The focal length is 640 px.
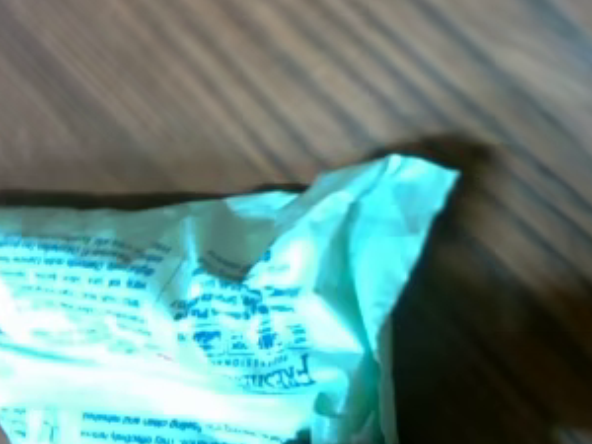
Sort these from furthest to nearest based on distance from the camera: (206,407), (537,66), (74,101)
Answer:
1. (74,101)
2. (206,407)
3. (537,66)

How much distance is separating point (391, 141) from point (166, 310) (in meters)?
0.044

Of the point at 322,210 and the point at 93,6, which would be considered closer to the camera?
the point at 322,210

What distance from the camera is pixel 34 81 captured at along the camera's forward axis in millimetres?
139

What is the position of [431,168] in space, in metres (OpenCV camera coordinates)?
(0.019, -0.007, 0.089)

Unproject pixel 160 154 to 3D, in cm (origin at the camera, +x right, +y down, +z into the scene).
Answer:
(-2.5, -1.3, 12.5)

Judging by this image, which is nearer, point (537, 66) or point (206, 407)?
point (537, 66)

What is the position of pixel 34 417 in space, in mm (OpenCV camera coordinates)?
(-53, 40, 136)

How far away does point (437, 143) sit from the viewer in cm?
9.2

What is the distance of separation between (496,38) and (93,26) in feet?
0.253

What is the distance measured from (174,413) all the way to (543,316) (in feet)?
0.215

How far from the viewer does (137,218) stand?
0.402 ft

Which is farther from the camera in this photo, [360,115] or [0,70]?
[0,70]

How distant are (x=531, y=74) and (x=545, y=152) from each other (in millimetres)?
11

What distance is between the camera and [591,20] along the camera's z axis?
0.076 meters

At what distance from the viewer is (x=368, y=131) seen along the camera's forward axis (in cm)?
9.8

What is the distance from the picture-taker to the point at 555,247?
8.6 centimetres

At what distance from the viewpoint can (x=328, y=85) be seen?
0.099 m

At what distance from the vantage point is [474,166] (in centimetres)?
8.9

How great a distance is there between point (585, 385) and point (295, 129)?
0.060m

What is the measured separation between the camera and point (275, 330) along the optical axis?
9.5cm

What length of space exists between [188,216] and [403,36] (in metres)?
0.050

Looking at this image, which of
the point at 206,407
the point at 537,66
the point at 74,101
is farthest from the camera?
the point at 74,101
